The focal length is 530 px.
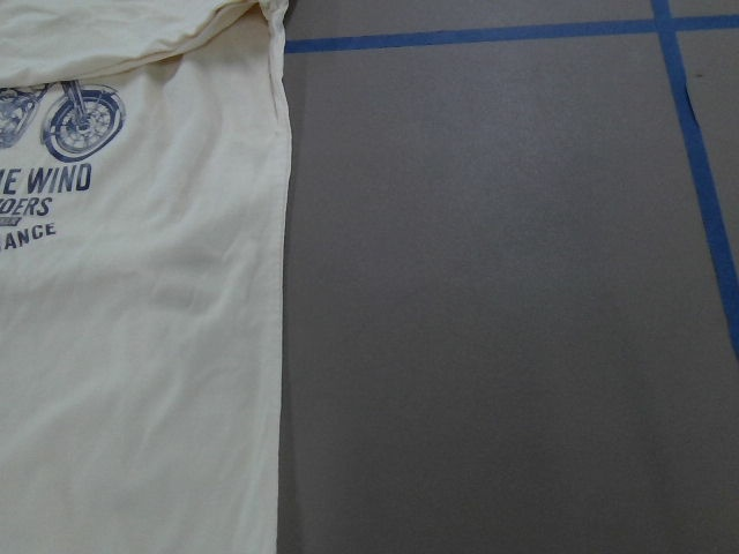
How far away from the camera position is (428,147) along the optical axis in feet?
0.970

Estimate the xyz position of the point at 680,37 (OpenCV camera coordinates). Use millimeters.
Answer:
(180, -138, 308)

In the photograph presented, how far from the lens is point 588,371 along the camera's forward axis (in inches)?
9.69

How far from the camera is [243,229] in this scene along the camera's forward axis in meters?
0.285

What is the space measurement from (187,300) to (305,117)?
12.4 cm

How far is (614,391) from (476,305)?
73 millimetres

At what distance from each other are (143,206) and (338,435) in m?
0.165

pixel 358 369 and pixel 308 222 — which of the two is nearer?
pixel 358 369

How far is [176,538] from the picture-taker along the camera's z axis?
0.233 m

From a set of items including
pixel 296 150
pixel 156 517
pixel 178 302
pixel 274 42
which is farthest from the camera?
pixel 274 42

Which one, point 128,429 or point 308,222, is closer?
point 128,429

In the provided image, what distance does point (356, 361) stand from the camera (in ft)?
0.841

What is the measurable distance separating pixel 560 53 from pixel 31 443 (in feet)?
1.140

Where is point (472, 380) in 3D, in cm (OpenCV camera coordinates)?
(4.7, 4.9, 24.9)

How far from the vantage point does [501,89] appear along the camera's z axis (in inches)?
12.02

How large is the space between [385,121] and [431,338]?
0.129 m

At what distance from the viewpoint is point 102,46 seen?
33.6 cm

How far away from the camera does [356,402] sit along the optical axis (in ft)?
0.819

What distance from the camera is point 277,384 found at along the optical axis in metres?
0.255

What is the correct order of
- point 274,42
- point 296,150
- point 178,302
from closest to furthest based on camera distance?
point 178,302 < point 296,150 < point 274,42

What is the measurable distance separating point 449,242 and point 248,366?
0.386 ft

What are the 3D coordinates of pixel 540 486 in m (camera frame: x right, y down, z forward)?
(0.073, 0.091, 0.231)
